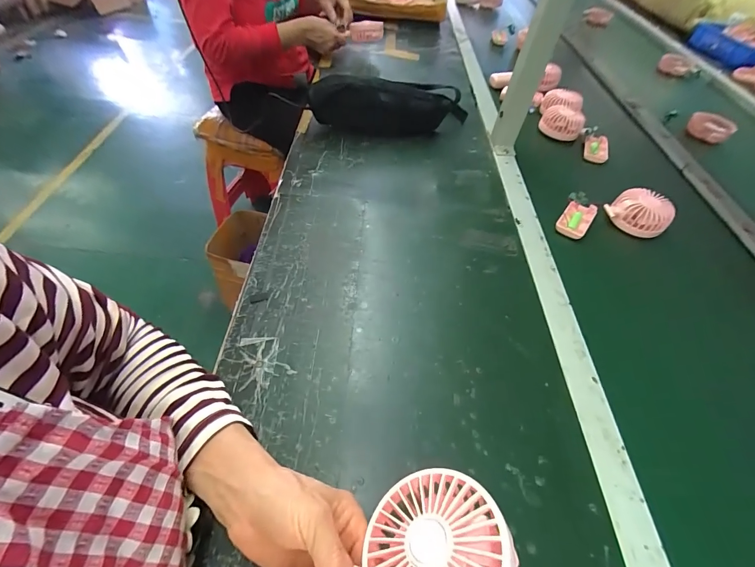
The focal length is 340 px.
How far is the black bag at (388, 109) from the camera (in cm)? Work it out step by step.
Endpoints: (307, 99), (468, 115)
Real span ~ 33.2 cm
Apparent span = sqrt((468 - 307)**2 + (115 - 99)**2) = 162 px
Distance = focal length * real span / apparent span = 340 * 33.2 / 162 = 69.7 cm
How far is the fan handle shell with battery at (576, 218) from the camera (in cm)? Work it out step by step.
Endpoints: (592, 204), (571, 239)
Real span ~ 7.0 cm
Apparent span = sqrt((592 - 571)**2 + (239 - 204)**2) = 41 px
Distance = focal length * real span / apparent span = 340 * 7.0 / 41 = 58.0 cm
